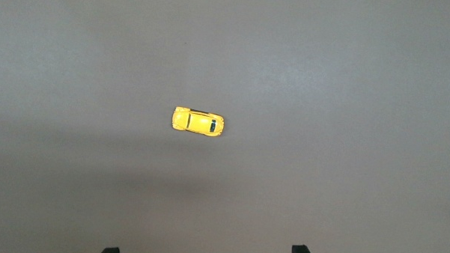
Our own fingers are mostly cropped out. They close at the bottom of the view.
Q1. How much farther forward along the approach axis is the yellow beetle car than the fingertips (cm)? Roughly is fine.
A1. about 44 cm

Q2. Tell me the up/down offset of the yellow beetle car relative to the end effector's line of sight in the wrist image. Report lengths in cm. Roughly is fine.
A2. 5 cm up

